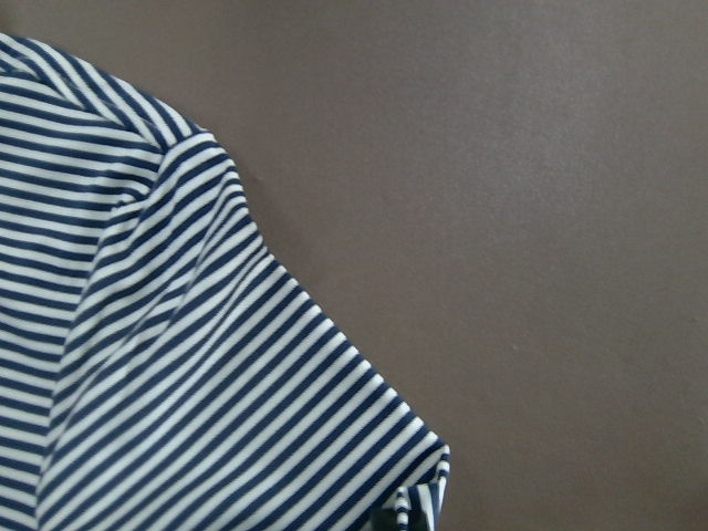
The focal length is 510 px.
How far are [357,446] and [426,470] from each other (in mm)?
23

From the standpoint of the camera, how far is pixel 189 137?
0.590 feet

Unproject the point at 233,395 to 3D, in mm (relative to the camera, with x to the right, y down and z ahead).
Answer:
(-40, 43, 168)

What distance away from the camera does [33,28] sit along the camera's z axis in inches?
7.97

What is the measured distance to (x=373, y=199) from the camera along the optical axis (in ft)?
0.599

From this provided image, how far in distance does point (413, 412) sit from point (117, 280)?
0.108 meters

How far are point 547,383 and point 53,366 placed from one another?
0.167 metres

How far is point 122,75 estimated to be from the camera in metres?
0.197

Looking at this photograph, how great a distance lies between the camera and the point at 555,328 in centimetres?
17.1

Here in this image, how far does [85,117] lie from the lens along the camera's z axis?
0.620ft

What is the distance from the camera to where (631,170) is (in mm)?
178

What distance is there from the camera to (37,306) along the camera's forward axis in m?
0.179

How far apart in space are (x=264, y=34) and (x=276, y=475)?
159 millimetres

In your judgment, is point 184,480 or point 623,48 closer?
point 184,480

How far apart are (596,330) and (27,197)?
0.678 ft

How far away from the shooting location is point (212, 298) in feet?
0.563

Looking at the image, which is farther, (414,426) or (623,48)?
(623,48)

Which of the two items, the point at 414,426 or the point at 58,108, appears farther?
the point at 58,108

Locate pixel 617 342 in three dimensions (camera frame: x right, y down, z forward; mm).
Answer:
(87, 26, 169)

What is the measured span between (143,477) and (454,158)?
150 millimetres

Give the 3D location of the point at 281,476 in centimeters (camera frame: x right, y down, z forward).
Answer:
(-2.3, 6.7, 16.2)
